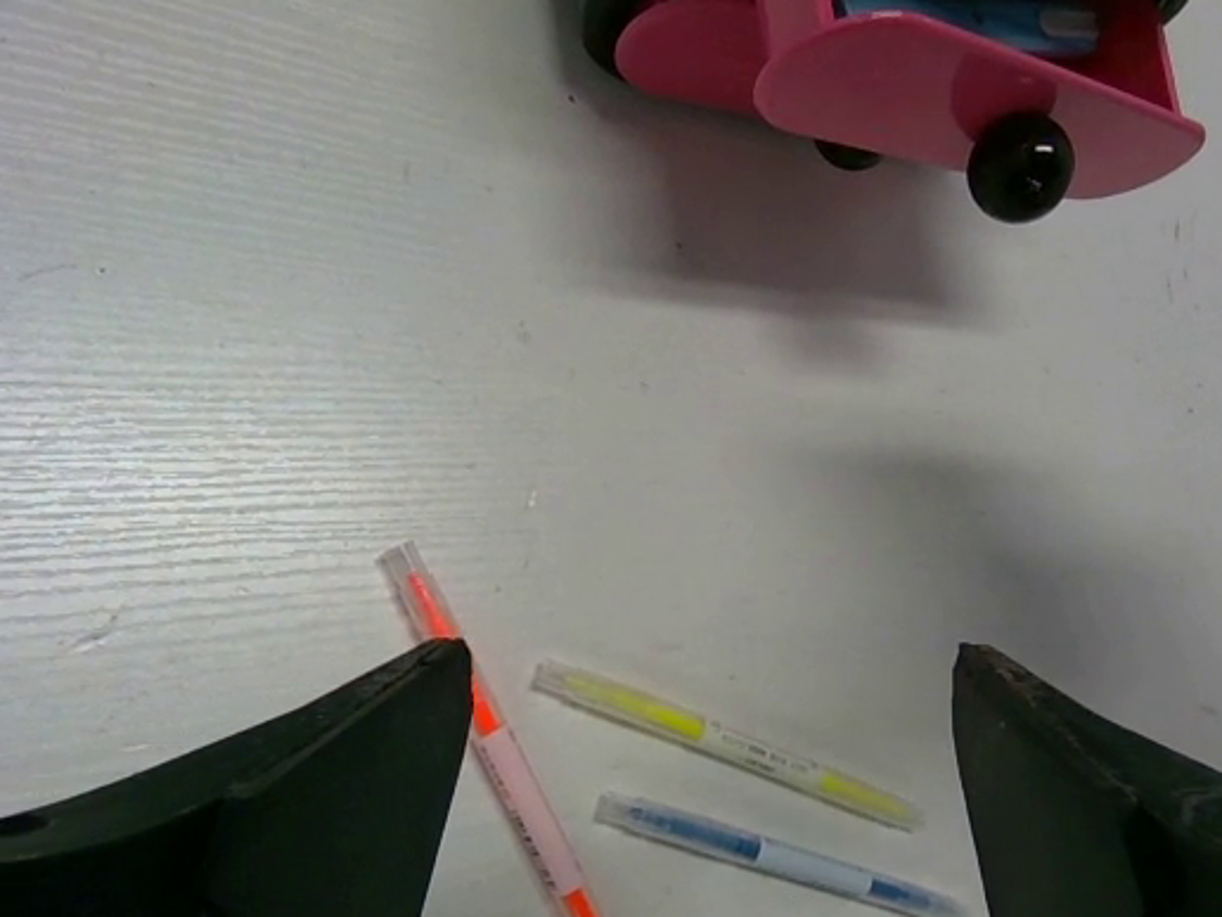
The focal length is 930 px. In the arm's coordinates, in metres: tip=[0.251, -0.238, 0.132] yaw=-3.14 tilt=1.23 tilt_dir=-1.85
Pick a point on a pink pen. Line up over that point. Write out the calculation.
Pink pen: pixel (510, 790)
Where the gripper would land: (436, 712)
Gap right in the picture ≈ 0.020 m
Gap up in the picture ≈ -0.019 m
Picture right, in the arm's axes = (cos(yaw), sin(yaw)) = (cos(-3.14), sin(-3.14)) = (-1.000, -0.002)
Picture up, in the arm's axes = (-sin(yaw), cos(yaw)) = (0.002, -1.000)
Move = gap right · picture right + gap up · picture up = 0.020 · (-1.000, -0.002) + (-0.019) · (0.002, -1.000) = (-0.020, 0.019) m
Target = tip + move = (0.251, -0.238) + (-0.020, 0.019) = (0.231, -0.219) m
Distance to move = √((-0.020)² + 0.019²) = 0.028 m
Lined up to begin with (within 0.02 m)? 0.028 ≥ 0.02, so no
